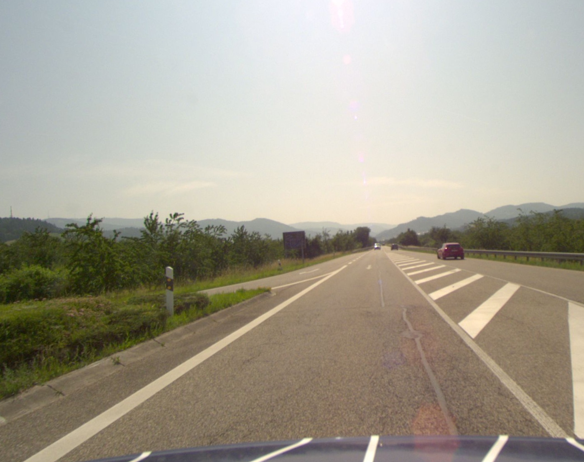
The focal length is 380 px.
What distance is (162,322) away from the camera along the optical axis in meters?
7.50

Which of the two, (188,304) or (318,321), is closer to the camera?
(318,321)

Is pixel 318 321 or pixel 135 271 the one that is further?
pixel 135 271

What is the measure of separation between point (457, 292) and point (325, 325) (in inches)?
260

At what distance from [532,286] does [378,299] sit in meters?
6.06

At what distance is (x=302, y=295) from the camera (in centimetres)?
1366

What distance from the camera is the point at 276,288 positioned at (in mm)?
17100

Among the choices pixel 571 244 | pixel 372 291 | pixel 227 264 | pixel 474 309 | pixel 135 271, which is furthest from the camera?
pixel 227 264

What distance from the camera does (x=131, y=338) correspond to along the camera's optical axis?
6743mm

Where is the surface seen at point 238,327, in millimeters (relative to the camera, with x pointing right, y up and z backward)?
(-1052, -2112, -8752)

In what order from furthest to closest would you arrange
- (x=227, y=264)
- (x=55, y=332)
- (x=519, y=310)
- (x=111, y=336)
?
1. (x=227, y=264)
2. (x=519, y=310)
3. (x=111, y=336)
4. (x=55, y=332)

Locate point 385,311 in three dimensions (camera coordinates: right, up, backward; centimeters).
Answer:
(247, -210, -952)

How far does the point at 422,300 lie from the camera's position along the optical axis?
11.1m

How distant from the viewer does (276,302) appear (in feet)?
40.4

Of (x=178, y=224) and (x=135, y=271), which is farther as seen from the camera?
(x=178, y=224)

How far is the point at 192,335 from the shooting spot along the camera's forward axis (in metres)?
7.91

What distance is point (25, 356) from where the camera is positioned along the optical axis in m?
5.63

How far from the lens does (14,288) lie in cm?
2699

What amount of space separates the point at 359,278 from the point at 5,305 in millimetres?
20642

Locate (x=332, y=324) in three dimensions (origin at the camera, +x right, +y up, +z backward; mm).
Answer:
(927, -1985, -7977)

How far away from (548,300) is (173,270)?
2656 cm

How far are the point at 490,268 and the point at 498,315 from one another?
55.6 ft

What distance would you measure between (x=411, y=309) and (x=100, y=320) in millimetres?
6763
